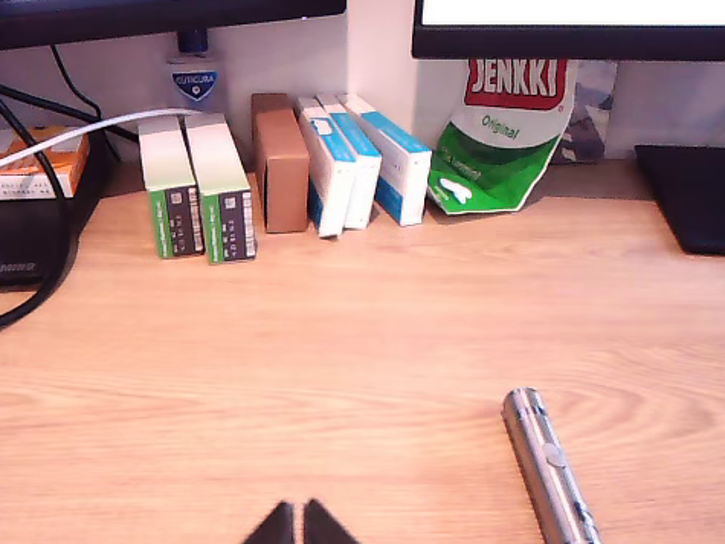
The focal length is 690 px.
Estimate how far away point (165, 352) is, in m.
0.380
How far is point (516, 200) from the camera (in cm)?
50.1
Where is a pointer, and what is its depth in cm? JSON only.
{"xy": [560, 503], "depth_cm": 26.4}
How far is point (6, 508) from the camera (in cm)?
29.2
